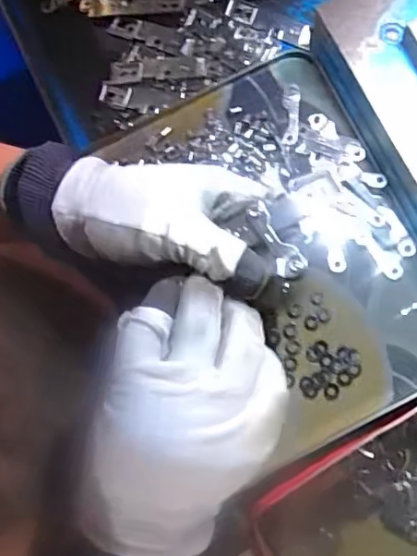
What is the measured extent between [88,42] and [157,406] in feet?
1.175

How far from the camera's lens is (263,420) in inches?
9.85

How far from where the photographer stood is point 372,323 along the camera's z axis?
0.357 meters

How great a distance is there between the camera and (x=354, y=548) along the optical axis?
1.253 feet

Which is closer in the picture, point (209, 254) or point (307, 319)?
point (209, 254)

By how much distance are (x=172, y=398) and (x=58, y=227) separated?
125 mm

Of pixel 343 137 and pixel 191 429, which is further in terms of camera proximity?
pixel 343 137

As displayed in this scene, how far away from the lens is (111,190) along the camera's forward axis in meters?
0.308

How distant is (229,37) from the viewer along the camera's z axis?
0.452 meters

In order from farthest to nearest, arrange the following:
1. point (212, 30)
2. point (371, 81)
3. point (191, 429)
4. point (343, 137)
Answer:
point (212, 30)
point (343, 137)
point (371, 81)
point (191, 429)

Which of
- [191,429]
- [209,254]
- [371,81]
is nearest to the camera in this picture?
[191,429]

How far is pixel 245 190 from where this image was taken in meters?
0.305

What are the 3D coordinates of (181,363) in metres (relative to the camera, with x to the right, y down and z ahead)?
(-0.011, 0.037, 0.247)

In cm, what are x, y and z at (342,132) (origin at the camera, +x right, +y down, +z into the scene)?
(9.6, -10.4, 37.8)

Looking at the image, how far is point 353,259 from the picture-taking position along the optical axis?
36.3 cm

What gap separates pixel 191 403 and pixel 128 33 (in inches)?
13.77

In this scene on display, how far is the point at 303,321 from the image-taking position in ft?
1.201

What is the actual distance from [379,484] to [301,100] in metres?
0.277

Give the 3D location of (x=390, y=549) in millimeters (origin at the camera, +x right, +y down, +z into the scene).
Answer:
(127, 187, 381)

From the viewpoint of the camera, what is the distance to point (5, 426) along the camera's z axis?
28.5 cm

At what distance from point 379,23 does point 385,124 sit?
71 millimetres

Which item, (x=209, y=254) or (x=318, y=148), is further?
(x=318, y=148)

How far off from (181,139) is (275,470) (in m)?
0.233
